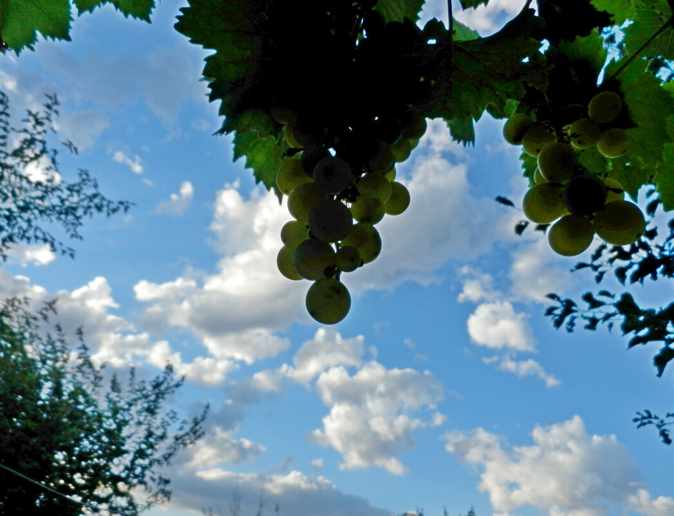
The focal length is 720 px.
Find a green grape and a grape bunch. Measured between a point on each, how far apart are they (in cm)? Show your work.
Green grape: at (619, 223), depth ~ 28.9 cm
Grape bunch: at (340, 196), depth ~ 29.2 cm
Offset across the image ~ 11.2 cm
Depth offset = 29.2 - 28.9 = 0.3 cm
Total distance = sqrt(offset across the image**2 + depth offset**2) = sqrt(11.2**2 + 0.3**2) = 11.2 cm
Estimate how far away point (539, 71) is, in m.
0.281
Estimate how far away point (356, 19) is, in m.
0.267
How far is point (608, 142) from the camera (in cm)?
30.6
